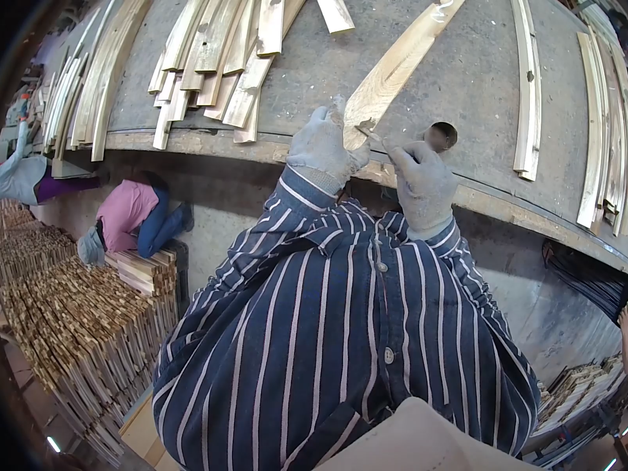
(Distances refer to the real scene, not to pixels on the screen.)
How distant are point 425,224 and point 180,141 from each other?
22.31 inches

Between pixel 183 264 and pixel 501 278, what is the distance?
6.989 feet

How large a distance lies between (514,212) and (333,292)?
19.64 inches

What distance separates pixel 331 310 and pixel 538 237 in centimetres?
168.1

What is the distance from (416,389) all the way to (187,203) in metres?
1.592

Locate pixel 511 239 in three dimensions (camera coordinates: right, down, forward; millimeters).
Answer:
(1206, 25, 1119)

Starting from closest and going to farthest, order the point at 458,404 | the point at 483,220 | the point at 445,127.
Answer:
the point at 458,404 → the point at 445,127 → the point at 483,220

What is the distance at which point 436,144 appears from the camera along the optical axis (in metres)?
0.393

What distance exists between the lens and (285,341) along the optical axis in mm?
170

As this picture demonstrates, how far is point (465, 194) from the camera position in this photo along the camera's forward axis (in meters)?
0.426

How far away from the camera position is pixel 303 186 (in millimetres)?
252

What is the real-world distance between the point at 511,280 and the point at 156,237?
7.312 feet

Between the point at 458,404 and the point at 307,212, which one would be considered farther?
the point at 307,212

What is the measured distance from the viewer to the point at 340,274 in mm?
206

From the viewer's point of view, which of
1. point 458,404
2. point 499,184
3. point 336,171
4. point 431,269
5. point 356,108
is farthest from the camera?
point 499,184

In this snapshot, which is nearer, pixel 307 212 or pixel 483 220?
pixel 307 212

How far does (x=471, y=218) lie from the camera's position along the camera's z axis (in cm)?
115.5

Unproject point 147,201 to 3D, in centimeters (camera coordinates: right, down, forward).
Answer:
(-92.6, -18.8, 109.1)

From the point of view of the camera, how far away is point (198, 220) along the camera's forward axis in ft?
4.788

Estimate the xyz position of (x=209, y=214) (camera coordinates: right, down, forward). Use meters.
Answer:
(-0.667, -0.136, 1.439)

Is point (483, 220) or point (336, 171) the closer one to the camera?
point (336, 171)

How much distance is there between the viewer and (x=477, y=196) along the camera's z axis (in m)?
0.422

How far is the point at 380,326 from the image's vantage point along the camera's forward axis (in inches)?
6.48
